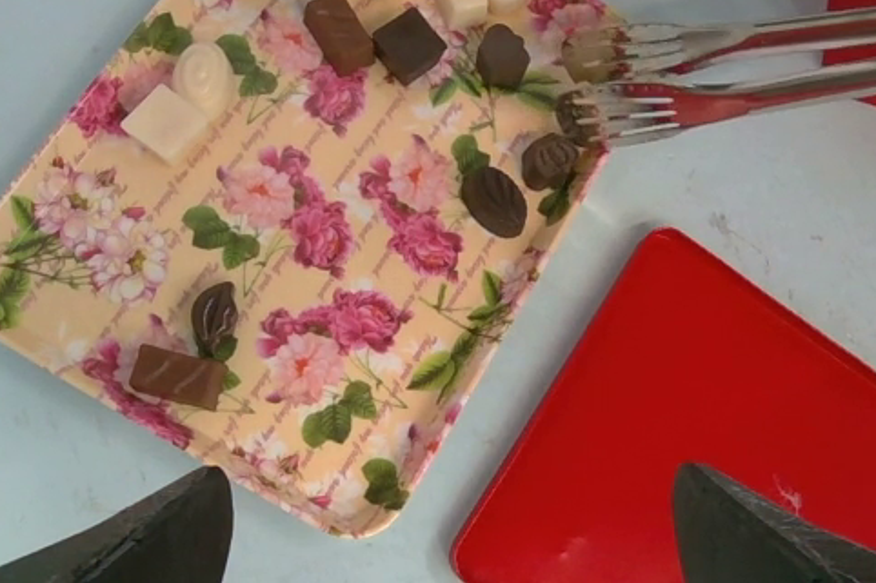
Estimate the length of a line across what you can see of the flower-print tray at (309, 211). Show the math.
Actual size: about 21.5 cm
Edge pixels: (111, 61), (521, 300)
Size in pixels = sqrt((521 - 111)^2 + (300 - 61)^2) = 475 px
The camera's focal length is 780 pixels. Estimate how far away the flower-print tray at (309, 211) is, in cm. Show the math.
Distance = focal length * actual size / size in pixels = 780 * 21.5 / 475 = 35.3 cm
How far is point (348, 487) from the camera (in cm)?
34.4
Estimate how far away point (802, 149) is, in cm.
42.2
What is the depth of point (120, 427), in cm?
33.3
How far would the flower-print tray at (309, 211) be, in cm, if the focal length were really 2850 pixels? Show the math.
Distance = focal length * actual size / size in pixels = 2850 * 21.5 / 475 = 129.0 cm
